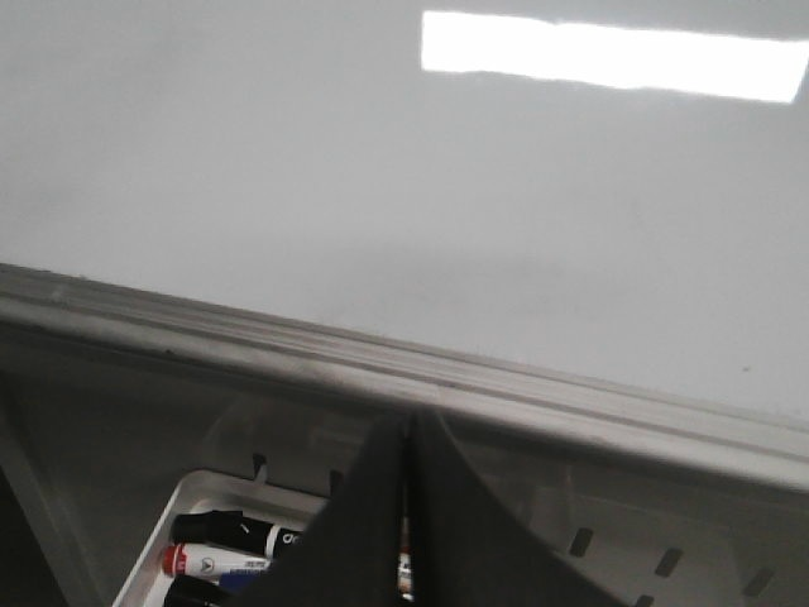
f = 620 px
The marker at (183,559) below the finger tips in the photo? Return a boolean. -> True
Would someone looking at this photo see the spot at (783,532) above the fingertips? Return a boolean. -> False
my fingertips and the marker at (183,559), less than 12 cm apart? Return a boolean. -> False
